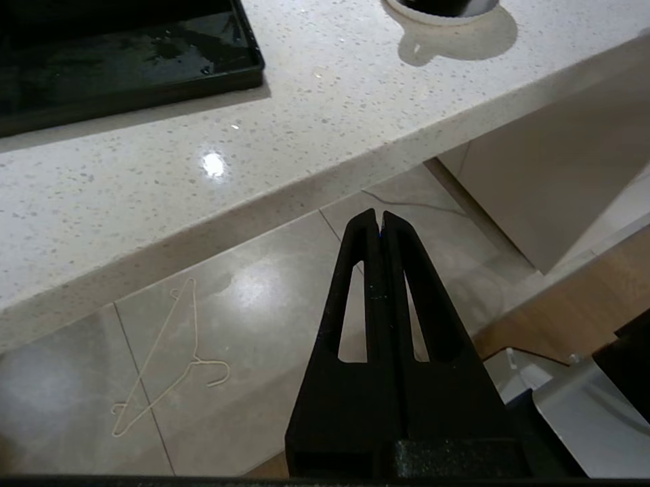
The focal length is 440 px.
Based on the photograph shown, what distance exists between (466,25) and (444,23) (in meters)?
0.019

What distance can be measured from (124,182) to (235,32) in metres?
0.153

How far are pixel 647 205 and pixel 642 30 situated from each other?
103.9 centimetres

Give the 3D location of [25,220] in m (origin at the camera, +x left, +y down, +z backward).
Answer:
(0.183, -0.014, -0.277)

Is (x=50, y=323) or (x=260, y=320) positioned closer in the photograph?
(x=50, y=323)

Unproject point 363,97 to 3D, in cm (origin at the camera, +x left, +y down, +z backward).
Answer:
(-2.9, -10.5, -31.9)

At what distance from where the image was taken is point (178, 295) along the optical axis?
1.227 meters

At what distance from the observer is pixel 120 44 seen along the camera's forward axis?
1.142 ft

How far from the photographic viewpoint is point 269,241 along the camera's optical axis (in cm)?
129.8

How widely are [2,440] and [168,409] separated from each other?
1.265ft

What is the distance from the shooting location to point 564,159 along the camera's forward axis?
90.7cm

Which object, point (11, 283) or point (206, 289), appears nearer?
point (11, 283)

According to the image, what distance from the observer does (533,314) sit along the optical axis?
47.16 inches

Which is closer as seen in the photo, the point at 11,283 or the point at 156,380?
the point at 11,283

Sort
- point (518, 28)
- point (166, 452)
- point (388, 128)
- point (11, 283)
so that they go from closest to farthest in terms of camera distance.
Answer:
point (11, 283) < point (388, 128) < point (518, 28) < point (166, 452)

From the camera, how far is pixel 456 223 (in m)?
1.333

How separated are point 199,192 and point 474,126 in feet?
0.681

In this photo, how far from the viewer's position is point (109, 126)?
1.024 ft

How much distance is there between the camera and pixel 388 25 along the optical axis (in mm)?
358

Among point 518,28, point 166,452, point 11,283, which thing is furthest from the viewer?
point 166,452

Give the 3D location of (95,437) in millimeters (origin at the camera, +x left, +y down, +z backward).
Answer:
(551, 467, -1070)

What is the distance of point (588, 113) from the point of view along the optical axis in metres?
0.796

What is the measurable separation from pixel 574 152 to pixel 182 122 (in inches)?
32.49
